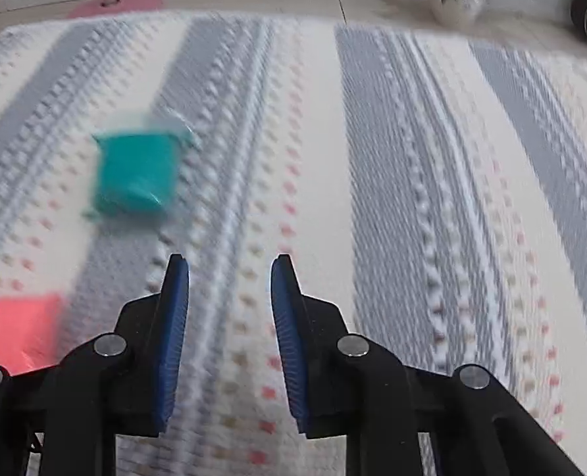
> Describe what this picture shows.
A black gripper is held over a patterned cloth in grey and off-white, with a small teal item and a pinkish-red item lying on the left side.
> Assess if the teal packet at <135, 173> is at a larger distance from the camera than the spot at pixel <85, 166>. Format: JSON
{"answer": false}
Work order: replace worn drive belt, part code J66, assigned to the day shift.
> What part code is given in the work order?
J66
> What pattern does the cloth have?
Stripes with rows of small diamonds
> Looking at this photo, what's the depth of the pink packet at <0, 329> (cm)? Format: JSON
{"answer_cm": 12.4}
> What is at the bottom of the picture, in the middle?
A black two-fingered gripper
